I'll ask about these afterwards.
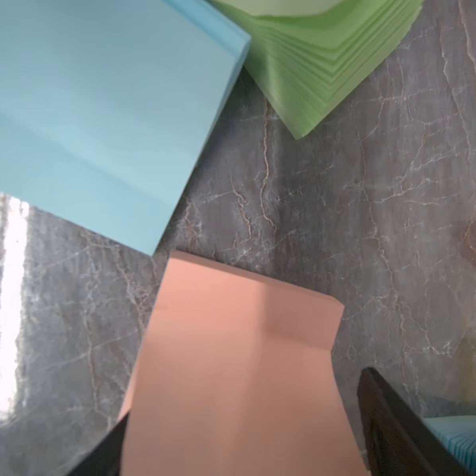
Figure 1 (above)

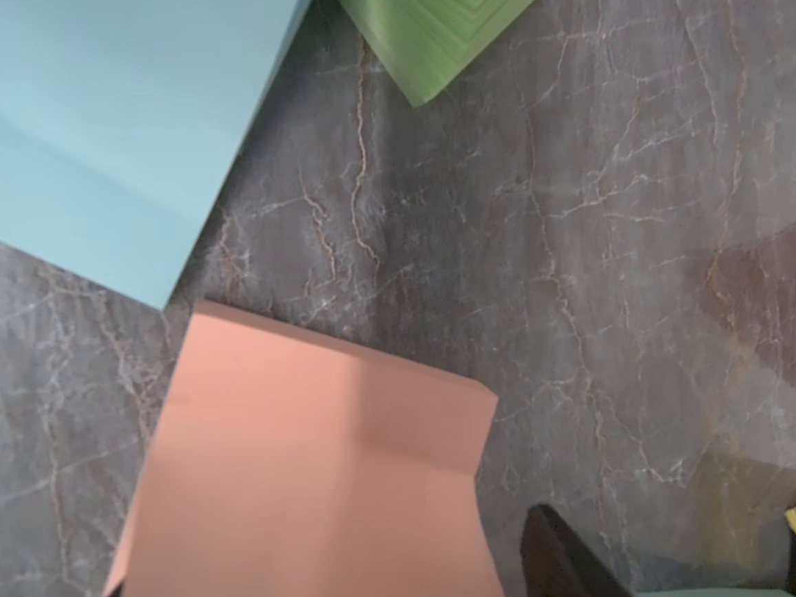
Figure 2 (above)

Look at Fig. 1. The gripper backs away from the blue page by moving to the right.
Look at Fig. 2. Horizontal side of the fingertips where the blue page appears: left
